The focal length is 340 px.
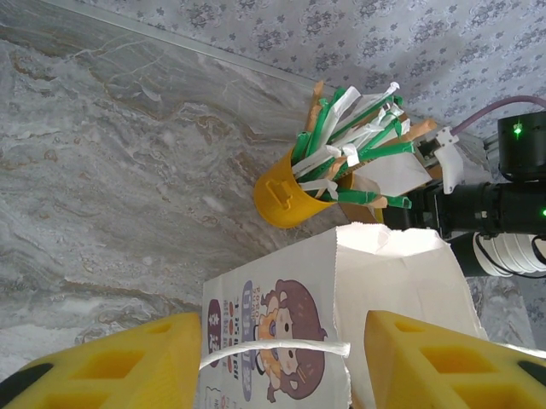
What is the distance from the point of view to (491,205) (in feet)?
1.20

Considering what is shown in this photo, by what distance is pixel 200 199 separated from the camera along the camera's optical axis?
0.45m

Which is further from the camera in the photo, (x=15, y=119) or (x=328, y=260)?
(x=15, y=119)

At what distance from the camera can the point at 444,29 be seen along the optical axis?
55.0 cm

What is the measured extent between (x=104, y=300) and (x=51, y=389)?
0.35 meters

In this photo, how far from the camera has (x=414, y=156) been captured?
64.9 cm

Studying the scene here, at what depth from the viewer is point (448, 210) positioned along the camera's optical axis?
396 mm

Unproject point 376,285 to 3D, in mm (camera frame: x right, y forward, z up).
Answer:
(93, 313, -75)

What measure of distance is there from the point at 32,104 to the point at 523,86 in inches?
33.91

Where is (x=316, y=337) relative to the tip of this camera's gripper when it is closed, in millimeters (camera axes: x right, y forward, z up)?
(21, 92, -39)

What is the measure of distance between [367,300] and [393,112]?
20.0cm

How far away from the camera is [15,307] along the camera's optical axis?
1.086 feet

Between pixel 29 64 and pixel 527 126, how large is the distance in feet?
1.87

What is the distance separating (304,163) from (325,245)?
0.596ft

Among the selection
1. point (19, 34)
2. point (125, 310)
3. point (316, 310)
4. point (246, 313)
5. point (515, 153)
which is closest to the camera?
point (316, 310)

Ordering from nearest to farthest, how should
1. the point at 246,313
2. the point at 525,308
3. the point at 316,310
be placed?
the point at 316,310, the point at 246,313, the point at 525,308

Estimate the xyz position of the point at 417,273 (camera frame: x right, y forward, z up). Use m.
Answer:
(0.114, 0.271, -0.055)

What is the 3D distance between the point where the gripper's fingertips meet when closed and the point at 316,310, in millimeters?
102

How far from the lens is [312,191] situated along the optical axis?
0.39 metres

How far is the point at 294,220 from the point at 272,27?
32.1 cm

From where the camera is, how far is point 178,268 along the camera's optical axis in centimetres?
41.3

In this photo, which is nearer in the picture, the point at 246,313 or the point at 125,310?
the point at 246,313

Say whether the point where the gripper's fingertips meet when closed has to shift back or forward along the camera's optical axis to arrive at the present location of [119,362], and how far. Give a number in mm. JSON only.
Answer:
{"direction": "back", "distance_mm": 21}

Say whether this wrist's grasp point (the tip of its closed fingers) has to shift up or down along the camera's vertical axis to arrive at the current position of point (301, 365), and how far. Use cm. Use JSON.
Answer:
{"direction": "down", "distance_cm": 6.1}

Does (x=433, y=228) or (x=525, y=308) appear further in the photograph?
(x=525, y=308)

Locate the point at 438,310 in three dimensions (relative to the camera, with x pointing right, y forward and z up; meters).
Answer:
(0.124, 0.254, -0.081)

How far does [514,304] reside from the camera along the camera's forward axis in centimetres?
67.9
